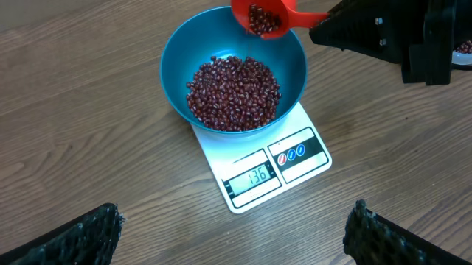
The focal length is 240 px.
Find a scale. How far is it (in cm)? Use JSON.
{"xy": [262, 161], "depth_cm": 32.0}
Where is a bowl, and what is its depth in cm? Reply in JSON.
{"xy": [210, 35], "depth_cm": 32.3}
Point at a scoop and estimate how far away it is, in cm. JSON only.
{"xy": [300, 18], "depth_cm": 21.8}
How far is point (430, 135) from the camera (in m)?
0.351
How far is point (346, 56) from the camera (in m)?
0.397
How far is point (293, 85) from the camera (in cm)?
29.9
